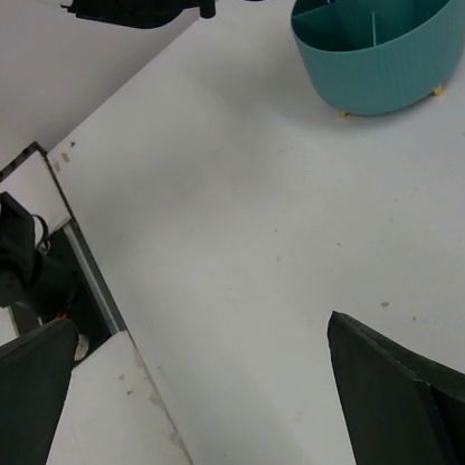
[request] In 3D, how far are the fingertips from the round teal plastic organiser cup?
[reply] approx 341 millimeters
